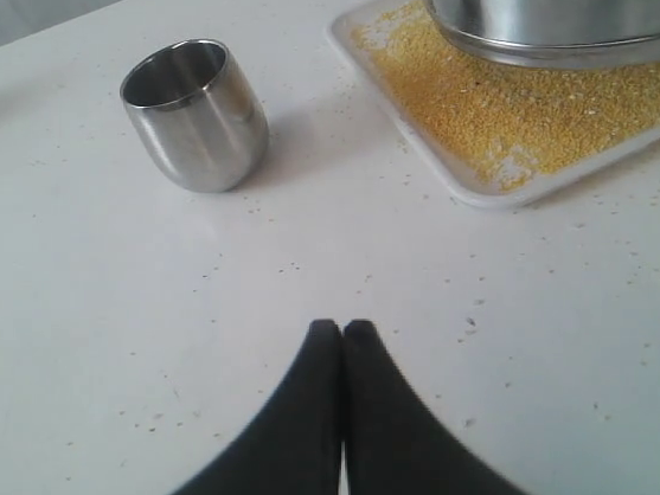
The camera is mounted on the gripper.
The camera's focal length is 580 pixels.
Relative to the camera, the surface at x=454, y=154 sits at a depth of thirty-four centimetres.
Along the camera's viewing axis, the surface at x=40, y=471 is twenty-eight centimetres out.
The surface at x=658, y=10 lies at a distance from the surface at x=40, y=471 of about thirty-four centimetres.
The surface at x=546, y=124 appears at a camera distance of thirty-three centimetres.
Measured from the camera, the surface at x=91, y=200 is forty centimetres away.
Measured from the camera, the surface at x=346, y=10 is forty-seven centimetres away.
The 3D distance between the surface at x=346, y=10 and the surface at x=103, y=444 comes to thirty-seven centimetres.
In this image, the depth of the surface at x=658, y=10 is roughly twenty-five centimetres.
